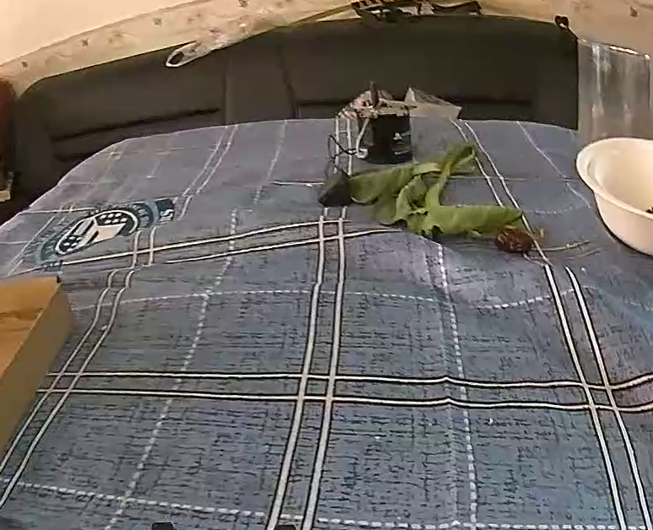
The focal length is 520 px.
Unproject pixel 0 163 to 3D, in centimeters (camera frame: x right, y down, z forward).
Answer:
(-107.2, -41.7, 152.0)

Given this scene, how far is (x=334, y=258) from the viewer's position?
0.37m

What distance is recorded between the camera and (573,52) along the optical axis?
117.9 centimetres

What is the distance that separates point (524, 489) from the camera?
0.654 ft

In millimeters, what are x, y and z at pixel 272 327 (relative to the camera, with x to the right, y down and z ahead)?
(-32, 38, 308)

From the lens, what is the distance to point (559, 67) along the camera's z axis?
119.7 centimetres

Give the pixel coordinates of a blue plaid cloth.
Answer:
[479,429]

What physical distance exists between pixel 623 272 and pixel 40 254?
505 millimetres

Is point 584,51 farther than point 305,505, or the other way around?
point 584,51

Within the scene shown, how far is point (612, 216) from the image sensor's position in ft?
1.23

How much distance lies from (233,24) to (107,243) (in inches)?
45.92

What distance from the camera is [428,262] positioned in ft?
1.14

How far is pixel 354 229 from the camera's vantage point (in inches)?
14.95

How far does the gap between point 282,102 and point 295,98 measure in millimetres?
36

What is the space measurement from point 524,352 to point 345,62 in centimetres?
118.5

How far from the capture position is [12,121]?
1.63 metres

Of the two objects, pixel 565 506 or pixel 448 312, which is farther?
pixel 448 312

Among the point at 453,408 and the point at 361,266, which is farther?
the point at 361,266
